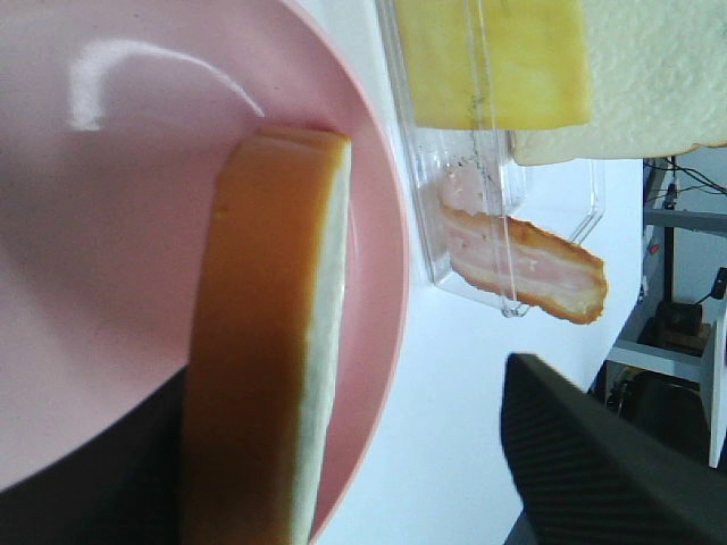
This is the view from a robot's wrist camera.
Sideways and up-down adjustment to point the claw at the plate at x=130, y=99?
Translate 6.5 cm to the left and 5.5 cm up.
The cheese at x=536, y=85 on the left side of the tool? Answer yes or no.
no
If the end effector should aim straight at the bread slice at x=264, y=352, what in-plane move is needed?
That's 1.4 cm to the left and 3.1 cm up.
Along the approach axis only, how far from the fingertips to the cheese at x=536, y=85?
Approx. 12.3 cm.
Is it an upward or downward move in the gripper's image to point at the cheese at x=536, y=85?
Go up.
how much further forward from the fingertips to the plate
That'd be 6.5 cm.
